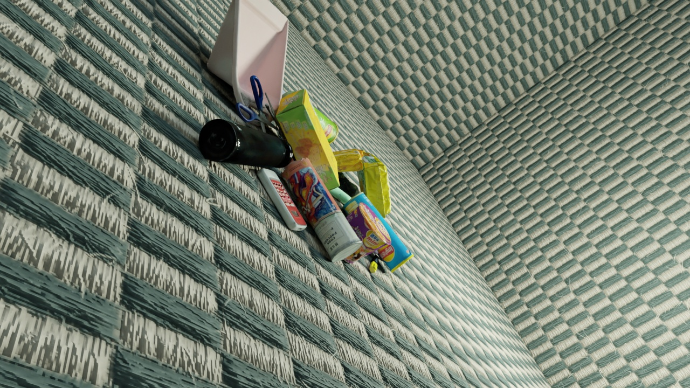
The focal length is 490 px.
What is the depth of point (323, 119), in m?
1.275
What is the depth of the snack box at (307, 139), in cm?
114.9
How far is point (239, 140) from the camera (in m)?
0.859
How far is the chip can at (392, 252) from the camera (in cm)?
126.3
